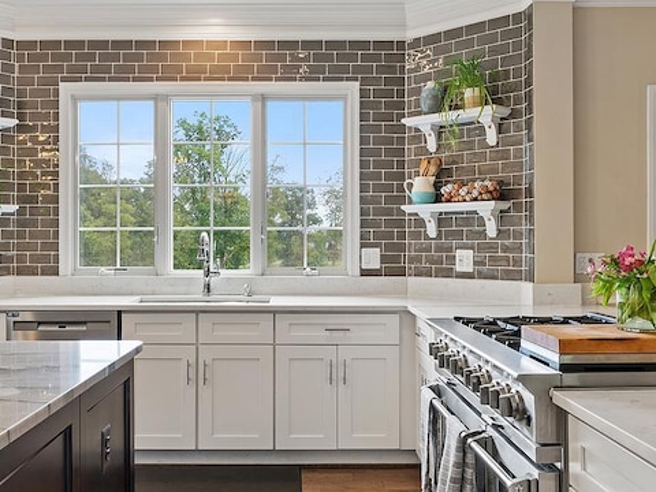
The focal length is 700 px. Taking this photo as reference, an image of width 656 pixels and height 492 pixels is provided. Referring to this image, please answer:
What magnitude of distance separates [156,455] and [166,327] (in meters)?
0.71

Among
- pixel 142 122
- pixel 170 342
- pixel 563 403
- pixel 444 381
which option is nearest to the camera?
pixel 563 403

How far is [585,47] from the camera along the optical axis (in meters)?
3.78

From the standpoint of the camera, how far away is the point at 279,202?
4.37m

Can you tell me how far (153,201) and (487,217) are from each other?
201 centimetres

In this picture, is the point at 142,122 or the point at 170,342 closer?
the point at 170,342

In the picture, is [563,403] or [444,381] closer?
[563,403]

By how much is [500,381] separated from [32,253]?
3.21 metres

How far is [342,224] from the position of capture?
4.37 metres

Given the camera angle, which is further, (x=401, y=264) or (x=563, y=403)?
(x=401, y=264)

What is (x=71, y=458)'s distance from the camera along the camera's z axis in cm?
169

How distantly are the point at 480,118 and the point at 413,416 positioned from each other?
1631 mm

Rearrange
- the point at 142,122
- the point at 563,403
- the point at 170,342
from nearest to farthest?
the point at 563,403 < the point at 170,342 < the point at 142,122

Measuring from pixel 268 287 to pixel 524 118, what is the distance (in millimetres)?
1758

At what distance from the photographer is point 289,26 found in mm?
4228

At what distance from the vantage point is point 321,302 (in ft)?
12.4

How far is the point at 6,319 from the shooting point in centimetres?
362

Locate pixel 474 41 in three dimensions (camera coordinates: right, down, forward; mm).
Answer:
(821, -1144, 3977)

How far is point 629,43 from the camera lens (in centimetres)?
379

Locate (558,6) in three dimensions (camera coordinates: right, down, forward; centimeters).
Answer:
(120, -125, 371)

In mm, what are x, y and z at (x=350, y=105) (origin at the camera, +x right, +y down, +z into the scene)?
(137, -857, 4308)

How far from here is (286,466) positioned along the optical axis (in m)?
3.77

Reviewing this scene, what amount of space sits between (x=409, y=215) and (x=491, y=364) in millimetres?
2179
